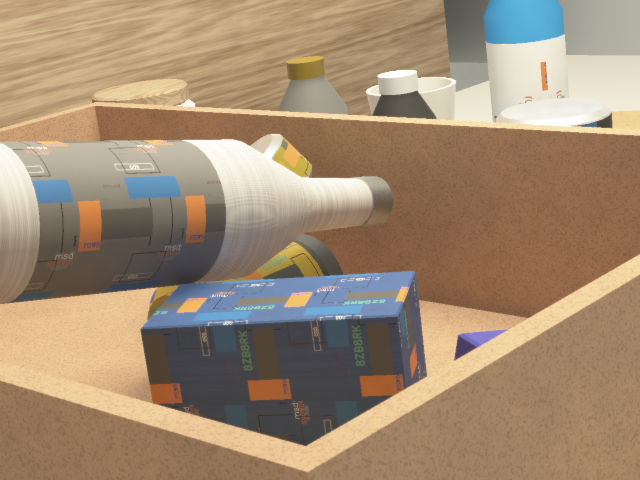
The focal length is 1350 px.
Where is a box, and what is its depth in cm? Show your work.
Location: (286, 350)
Edge pixels: (147, 370), (424, 354)
Apparent span = √((424 - 147)² + (370 - 354)²) = 277 px
Real span ≈ 13.7 cm
Depth = focal length × real span / apparent span = 1350 × 13.7 / 277 = 66.8 cm
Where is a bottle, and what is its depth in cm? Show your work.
Location: (158, 214)
Edge pixels: (195, 140), (196, 282)
Apparent span = √((196 - 195)² + (282 - 140)²) = 142 px
Real span ≈ 7.3 cm
Depth = focal length × real span / apparent span = 1350 × 7.3 / 142 = 69.4 cm
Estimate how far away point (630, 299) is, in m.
0.508
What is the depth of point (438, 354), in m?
0.777
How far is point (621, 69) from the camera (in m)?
1.574
